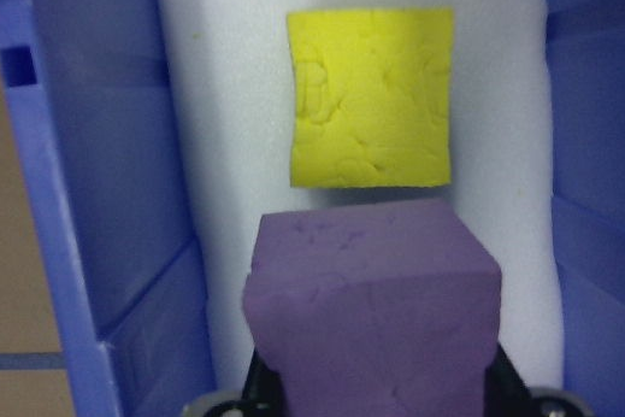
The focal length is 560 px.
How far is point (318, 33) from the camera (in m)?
0.199
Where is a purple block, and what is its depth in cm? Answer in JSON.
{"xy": [372, 323], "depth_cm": 12.5}
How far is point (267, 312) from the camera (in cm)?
12.4
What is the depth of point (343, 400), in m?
0.130
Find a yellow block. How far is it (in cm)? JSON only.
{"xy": [370, 95], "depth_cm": 20.1}
